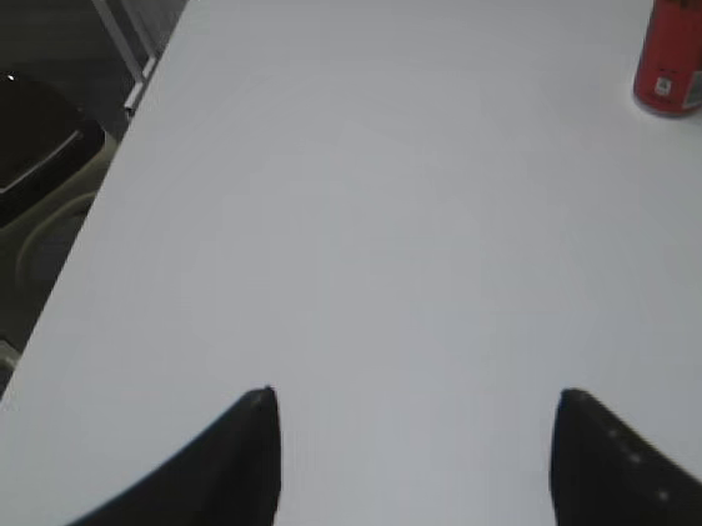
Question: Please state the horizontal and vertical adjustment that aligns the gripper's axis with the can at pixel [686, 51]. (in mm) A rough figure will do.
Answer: 191 right, then 60 up

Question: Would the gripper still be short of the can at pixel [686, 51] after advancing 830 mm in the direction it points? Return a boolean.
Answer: False

